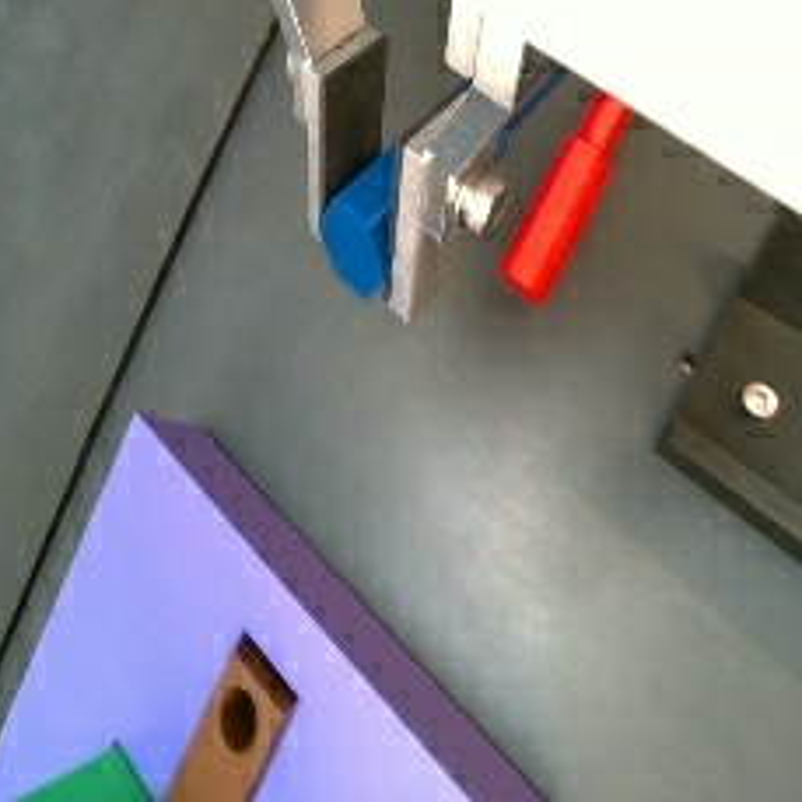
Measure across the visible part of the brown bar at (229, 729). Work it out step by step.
True size ≈ 3.2 cm
Opposite edges: (205, 718), (272, 749)
Size in pixels = √((272 - 205)² + (749 - 718)²) = 74 px
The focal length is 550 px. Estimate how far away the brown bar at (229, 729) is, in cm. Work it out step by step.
Distance = focal length × true size / size in pixels = 550 × 3.2 / 74 = 23.8 cm
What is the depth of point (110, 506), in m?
0.279
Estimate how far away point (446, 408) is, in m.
0.271
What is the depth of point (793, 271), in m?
0.204
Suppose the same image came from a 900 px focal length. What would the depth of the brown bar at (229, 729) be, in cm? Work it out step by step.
Distance = focal length × true size / size in pixels = 900 × 3.2 / 74 = 38.9 cm
